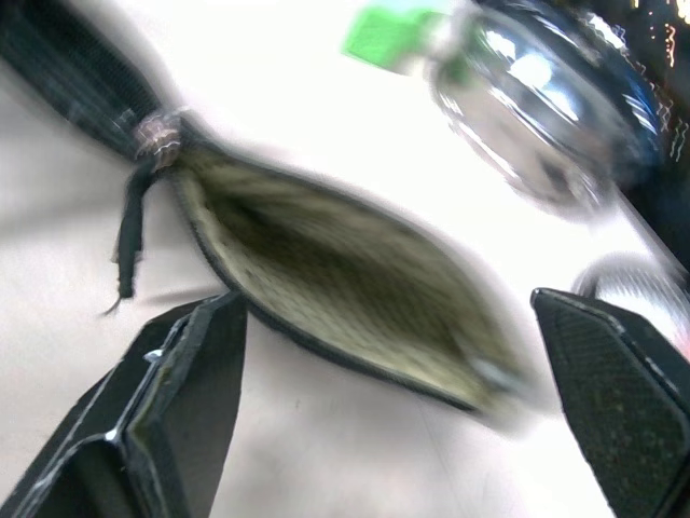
Query: Does the camera see the spot at [104, 381] from a shorter distance than the spot at [236, 310]?
A. No
B. Yes
Result: B
Query: Which of the spot at [570, 256] or the spot at [661, 465] is the shorter distance from the camera?
A. the spot at [661, 465]
B. the spot at [570, 256]
Result: A
Query: Is the spot at [544, 57] further away from the camera than the spot at [124, 360]?
A. Yes
B. No
Result: A
